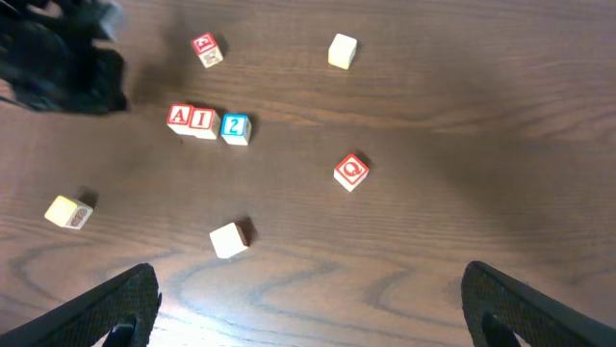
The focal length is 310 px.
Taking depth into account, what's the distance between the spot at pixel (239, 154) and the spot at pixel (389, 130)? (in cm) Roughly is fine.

20 cm.

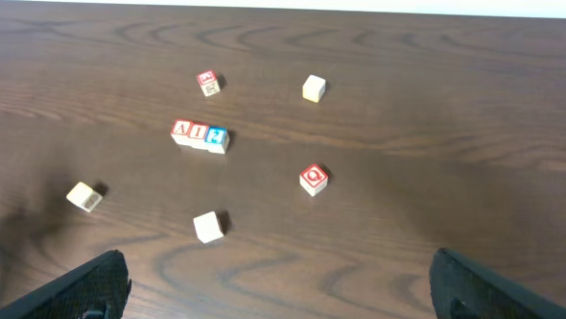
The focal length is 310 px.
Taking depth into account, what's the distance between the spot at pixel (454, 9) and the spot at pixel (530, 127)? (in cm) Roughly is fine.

30 cm.

